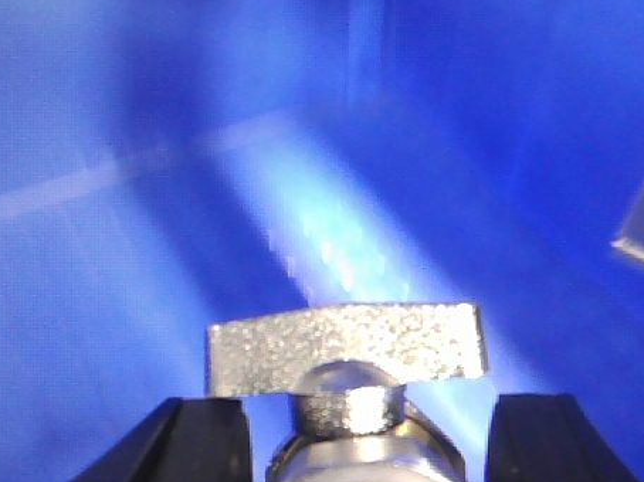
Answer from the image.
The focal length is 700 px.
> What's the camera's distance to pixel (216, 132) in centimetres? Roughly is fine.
39 cm
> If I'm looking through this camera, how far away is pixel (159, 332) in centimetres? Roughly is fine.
32 cm
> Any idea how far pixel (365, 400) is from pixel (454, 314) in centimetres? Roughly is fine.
2 cm
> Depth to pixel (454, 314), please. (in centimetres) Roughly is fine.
11 cm
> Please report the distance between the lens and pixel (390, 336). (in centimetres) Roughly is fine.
11 cm
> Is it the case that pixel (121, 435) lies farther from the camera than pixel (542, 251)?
no
